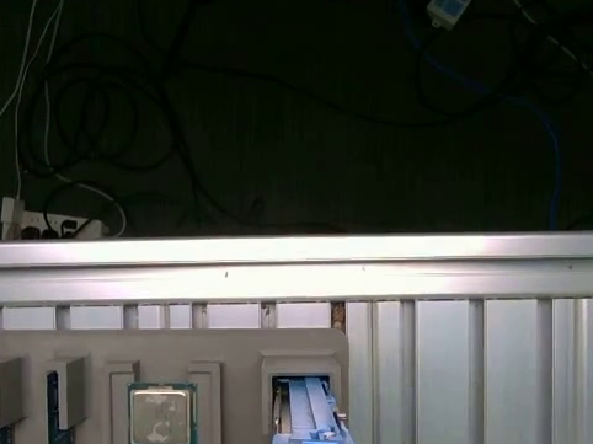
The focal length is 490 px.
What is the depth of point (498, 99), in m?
1.109
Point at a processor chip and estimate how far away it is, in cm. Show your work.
Position in the image: (161, 418)
Opposite edges: (128, 418), (196, 418)
Apparent size = 196 − 128 = 68 px
Real size ≈ 3.7 cm
Distance from the camera = focal length × real size / apparent size = 490 × 3.7 / 68 = 26.7 cm
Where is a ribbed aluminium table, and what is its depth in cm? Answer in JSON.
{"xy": [509, 413], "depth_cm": 28.3}
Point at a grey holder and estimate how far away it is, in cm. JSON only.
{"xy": [244, 351], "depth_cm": 27.4}
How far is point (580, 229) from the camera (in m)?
1.124
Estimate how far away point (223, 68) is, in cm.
110.5
